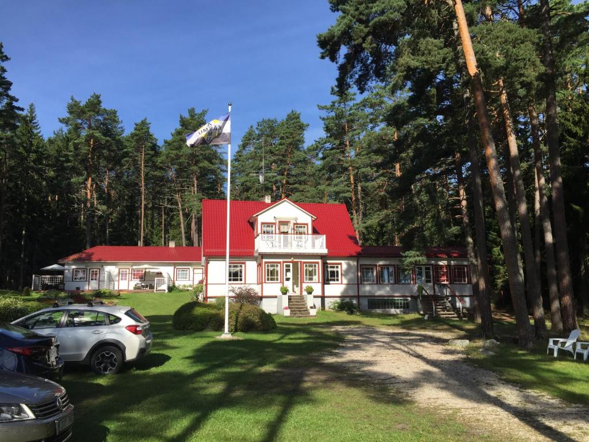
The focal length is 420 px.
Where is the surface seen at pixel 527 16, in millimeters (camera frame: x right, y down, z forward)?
(9875, -8654, 17703)

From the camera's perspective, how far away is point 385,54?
17.6 meters

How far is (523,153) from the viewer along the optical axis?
27.7 m

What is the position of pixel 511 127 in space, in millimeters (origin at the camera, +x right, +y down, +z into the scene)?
(8801, -3789, 16906)

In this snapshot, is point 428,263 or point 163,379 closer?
point 163,379

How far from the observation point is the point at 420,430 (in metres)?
6.23

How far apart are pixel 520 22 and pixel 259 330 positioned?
57.7 ft

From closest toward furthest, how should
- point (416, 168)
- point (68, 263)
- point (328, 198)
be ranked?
point (416, 168) < point (68, 263) < point (328, 198)

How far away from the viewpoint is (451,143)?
69.2ft

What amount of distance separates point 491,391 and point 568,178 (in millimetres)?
23515

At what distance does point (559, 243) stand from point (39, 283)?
41.5 metres

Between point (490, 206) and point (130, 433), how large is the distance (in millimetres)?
31627

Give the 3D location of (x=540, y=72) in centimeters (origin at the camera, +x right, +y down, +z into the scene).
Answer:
(905, -544, 1531)

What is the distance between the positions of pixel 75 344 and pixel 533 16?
66.9 ft

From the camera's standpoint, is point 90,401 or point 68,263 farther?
point 68,263

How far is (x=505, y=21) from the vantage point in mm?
16797

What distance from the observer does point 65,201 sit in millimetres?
54312

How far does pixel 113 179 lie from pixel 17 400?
5963 cm

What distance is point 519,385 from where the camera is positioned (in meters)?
9.26

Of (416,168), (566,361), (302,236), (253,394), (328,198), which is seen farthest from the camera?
(328,198)

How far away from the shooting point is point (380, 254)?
31547 millimetres

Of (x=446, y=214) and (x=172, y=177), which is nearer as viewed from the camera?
(x=446, y=214)

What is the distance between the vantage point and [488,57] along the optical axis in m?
14.7
